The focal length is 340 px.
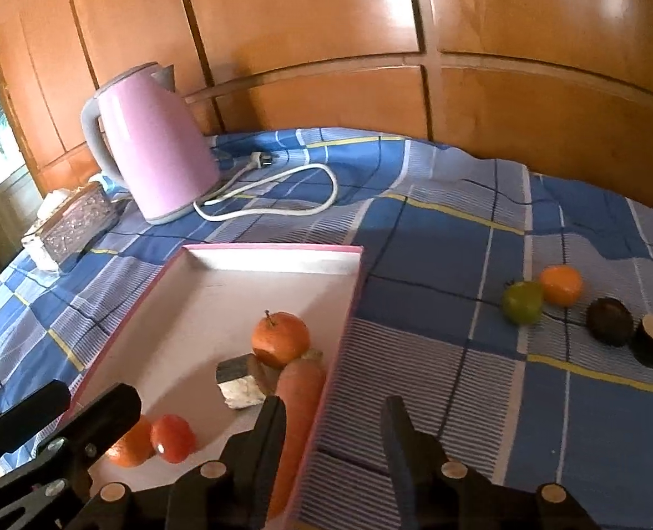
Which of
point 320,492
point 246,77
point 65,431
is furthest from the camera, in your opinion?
point 246,77

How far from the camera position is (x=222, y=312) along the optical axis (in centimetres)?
27.9

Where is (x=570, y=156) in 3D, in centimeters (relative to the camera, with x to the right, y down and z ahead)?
(32.6, -16.2, 36.2)

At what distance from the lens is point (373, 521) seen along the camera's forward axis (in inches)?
5.30

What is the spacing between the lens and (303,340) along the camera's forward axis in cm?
21.1

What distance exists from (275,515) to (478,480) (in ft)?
0.38

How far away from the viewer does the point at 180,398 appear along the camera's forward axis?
214 mm

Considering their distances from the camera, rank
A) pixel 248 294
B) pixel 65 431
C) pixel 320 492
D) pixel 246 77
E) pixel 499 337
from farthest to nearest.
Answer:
pixel 246 77 → pixel 248 294 → pixel 499 337 → pixel 320 492 → pixel 65 431

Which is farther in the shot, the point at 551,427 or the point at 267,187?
the point at 267,187

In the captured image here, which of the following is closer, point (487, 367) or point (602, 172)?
point (487, 367)

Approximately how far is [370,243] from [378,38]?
0.30 m

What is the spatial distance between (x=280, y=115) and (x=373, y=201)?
28.1 centimetres

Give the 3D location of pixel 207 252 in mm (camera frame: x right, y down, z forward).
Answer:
(-116, -14, 322)

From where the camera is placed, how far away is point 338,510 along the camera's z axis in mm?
143

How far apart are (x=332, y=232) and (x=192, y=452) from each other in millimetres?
234

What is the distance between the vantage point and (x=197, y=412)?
203 mm

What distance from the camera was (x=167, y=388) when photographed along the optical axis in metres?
0.22

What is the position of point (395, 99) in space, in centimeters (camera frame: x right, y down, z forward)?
(9.6, -23.9, 44.0)

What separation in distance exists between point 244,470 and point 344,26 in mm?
508

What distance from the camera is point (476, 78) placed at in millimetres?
370

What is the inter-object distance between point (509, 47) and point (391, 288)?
351 millimetres

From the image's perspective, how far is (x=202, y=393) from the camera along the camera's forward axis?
0.21 meters

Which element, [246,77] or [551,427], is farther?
[246,77]
